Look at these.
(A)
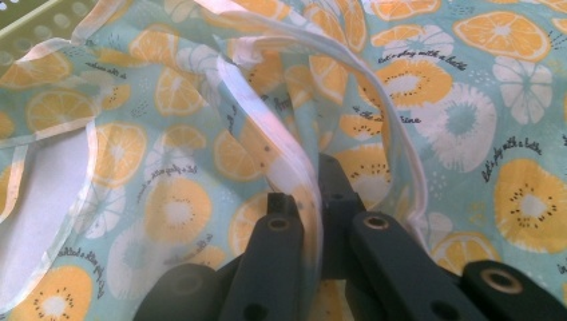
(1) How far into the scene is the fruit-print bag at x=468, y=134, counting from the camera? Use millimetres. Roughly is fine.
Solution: 160
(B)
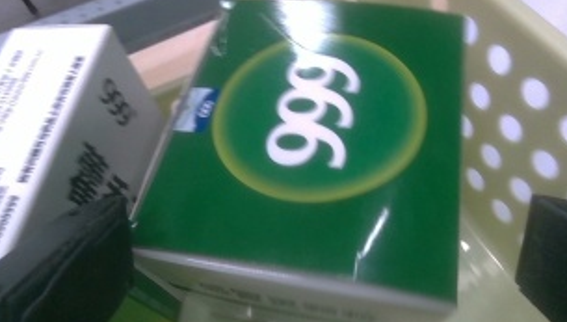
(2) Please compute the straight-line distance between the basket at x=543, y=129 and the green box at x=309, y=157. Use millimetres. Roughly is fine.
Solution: 72
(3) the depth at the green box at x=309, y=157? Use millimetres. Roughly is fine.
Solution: 96
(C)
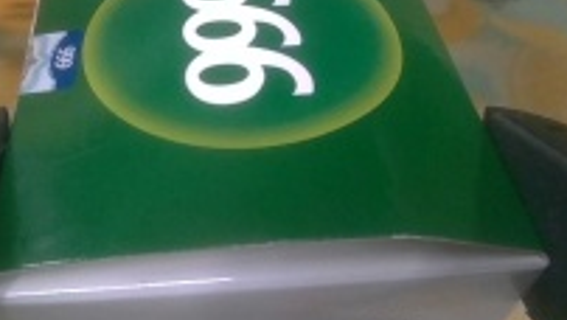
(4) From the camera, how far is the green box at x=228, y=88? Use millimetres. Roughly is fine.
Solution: 84
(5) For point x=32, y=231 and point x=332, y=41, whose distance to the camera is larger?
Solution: point x=332, y=41
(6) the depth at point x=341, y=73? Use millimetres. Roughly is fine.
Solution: 89
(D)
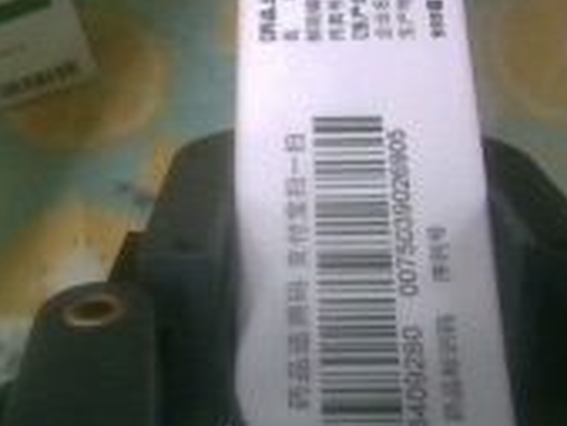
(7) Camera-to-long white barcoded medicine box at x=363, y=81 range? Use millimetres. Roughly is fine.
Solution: 78
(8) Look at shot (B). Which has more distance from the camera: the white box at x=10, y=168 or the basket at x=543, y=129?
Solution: basket
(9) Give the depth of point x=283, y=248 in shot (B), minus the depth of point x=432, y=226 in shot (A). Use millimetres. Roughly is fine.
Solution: -64
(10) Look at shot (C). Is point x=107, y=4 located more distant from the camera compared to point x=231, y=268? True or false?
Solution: true
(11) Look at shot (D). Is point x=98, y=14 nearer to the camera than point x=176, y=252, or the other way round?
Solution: point x=176, y=252
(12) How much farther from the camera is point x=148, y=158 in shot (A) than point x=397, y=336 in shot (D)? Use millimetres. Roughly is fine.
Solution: 144
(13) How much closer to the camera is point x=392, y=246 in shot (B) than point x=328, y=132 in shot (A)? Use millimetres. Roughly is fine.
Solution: 82
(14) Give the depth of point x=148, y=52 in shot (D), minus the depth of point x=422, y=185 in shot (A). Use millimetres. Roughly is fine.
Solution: 82
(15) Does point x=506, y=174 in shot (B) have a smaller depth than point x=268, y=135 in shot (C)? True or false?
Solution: false
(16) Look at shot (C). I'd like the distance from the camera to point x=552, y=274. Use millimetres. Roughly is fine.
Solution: 81
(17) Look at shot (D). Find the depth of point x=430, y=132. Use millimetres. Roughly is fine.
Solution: 76
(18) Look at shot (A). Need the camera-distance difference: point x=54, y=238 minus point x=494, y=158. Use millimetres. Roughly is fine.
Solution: 39
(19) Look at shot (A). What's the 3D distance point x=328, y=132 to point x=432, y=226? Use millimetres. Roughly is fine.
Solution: 74
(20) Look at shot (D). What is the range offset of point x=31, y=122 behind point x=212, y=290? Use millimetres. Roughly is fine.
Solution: 133
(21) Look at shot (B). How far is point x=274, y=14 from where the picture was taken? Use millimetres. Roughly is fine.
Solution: 126
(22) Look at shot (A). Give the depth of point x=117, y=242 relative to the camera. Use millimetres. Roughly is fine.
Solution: 193
